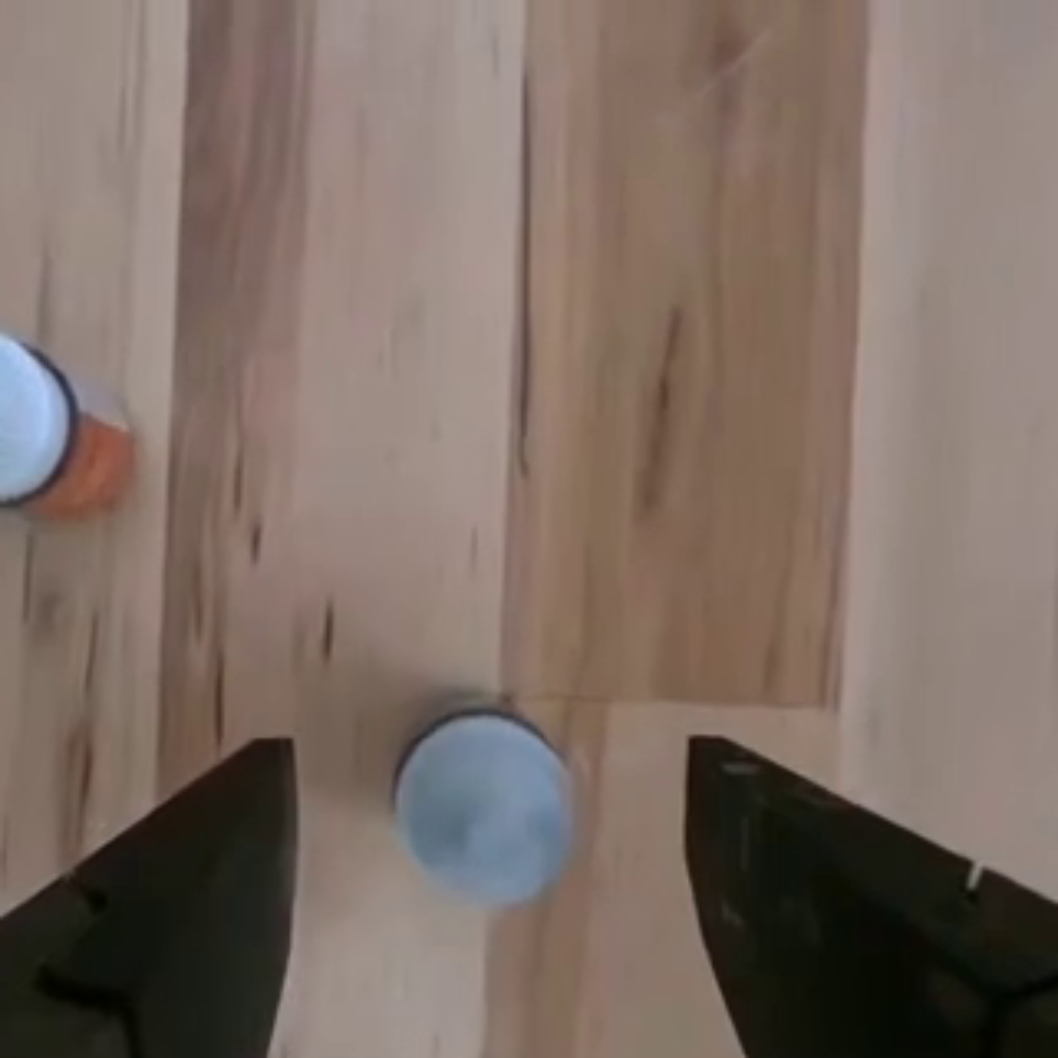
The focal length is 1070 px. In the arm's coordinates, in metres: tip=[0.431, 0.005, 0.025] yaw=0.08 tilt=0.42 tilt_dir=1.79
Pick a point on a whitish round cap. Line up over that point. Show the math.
Whitish round cap: at (479, 809)
Where the gripper would land: (505, 778)
Gap right in the picture ≈ -0.002 m
Gap up in the picture ≈ -0.002 m
Picture right, in the arm's axes = (cos(yaw), sin(yaw)) = (cos(0.08), sin(0.08)) = (0.997, 0.080)
Picture up, in the arm's axes = (-sin(yaw), cos(yaw)) = (-0.080, 0.997)
Move = gap right × picture right + gap up × picture up = -0.002 × (0.997, 0.080) + (-0.002) × (-0.080, 0.997) = (-0.002, -0.002) m
Target = tip + move = (0.431, 0.005) + (-0.002, -0.002) = (0.429, 0.003) m
Distance to move = √((-0.002)² + (-0.002)²) = 0.003 m
Already lined up (within 0.02 m)? 0.003 < 0.02, so yes
